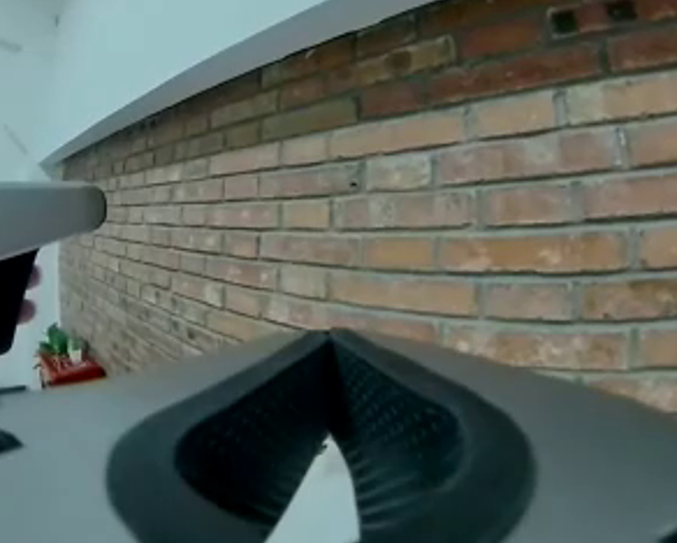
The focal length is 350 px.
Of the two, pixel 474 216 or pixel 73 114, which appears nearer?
pixel 474 216

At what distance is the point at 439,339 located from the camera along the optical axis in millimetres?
487

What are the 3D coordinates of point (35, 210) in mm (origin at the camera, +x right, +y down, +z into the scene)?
(-127, -17, 119)

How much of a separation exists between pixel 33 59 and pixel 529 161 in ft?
8.160

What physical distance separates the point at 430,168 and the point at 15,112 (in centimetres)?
227.7

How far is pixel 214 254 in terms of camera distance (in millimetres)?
763

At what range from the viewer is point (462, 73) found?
1.336 ft

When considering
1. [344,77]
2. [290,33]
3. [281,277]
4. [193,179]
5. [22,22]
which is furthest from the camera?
[22,22]

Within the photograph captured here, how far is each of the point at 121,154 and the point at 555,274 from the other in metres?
1.297

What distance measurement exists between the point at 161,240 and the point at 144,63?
0.471 meters

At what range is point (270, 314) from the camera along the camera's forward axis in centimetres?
67.7

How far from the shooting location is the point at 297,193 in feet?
1.983

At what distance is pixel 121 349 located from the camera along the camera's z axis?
1.143m

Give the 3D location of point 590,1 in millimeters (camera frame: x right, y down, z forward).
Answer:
(324, -307, 291)

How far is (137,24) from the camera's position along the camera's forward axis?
69.5cm

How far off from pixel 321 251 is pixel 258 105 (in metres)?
0.331

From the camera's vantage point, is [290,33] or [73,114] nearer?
[290,33]

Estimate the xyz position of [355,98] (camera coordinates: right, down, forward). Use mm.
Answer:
(29, -272, 508)

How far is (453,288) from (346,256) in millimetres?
174

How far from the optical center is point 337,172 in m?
0.550

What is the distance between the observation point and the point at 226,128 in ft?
2.326

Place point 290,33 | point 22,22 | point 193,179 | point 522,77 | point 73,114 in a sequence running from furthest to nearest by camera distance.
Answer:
point 22,22 → point 73,114 → point 193,179 → point 290,33 → point 522,77

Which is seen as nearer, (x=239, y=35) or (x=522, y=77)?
(x=522, y=77)
